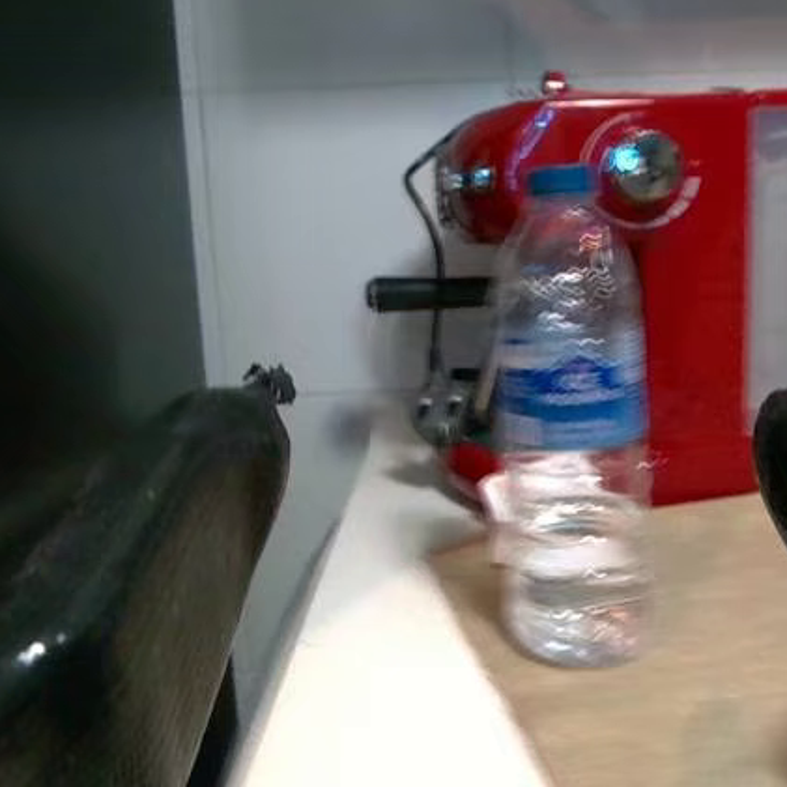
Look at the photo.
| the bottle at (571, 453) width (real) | 62 mm |
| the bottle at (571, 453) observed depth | 310 mm |
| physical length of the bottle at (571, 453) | 207 mm |
